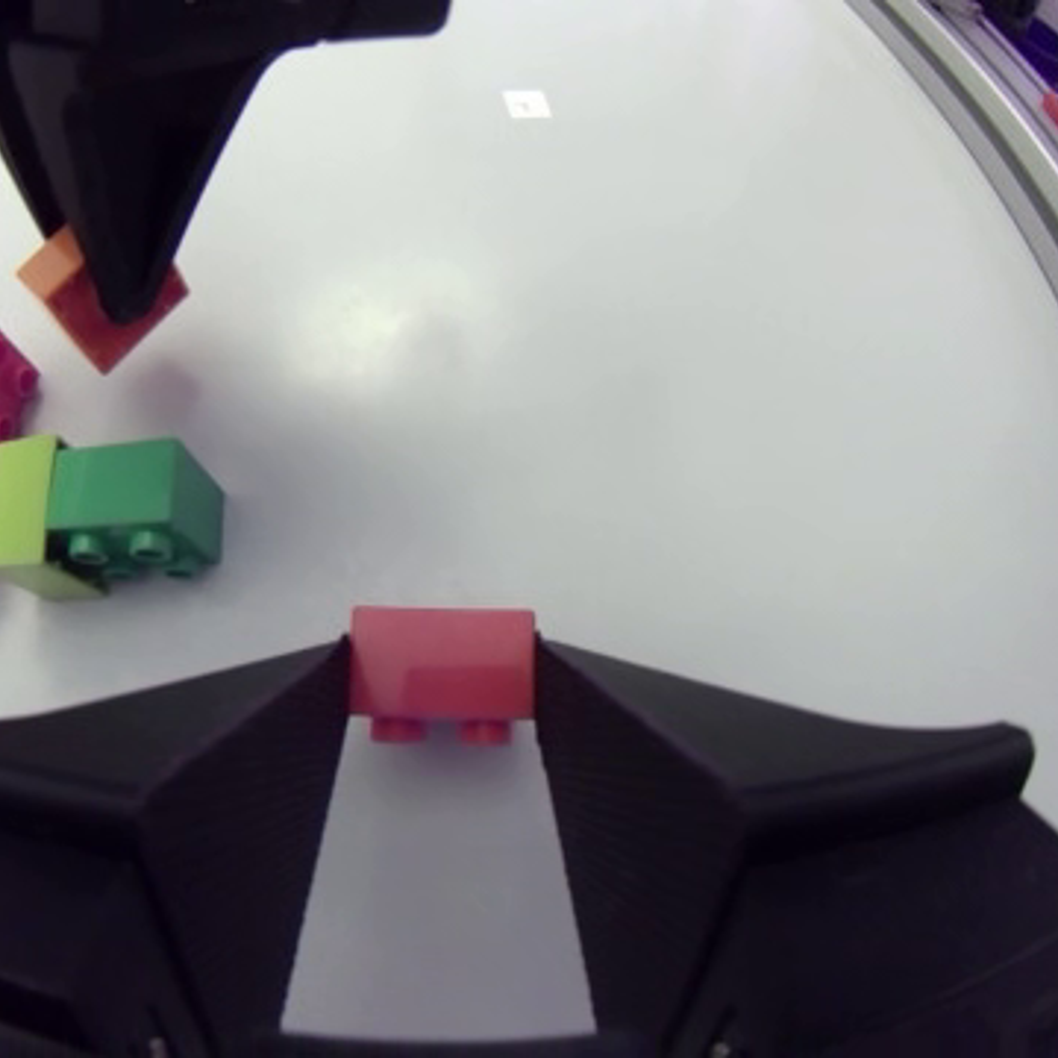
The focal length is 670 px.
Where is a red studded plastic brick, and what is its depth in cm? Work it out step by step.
Location: (442, 674)
Edges: (440, 720), (443, 609)
Apparent size = √((443 - 440)² + (720 - 609)²) = 111 px
Real size ≈ 1.8 cm
Depth = focal length × real size / apparent size = 670 × 1.8 / 111 = 10.9 cm
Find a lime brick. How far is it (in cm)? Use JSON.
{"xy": [22, 506], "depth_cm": 12.8}
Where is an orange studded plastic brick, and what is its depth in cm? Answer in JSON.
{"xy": [101, 301], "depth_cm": 13.1}
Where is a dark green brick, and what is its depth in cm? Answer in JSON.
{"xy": [139, 506], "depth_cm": 12.7}
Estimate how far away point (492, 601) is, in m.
0.149
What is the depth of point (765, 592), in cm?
14.7
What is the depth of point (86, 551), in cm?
12.7
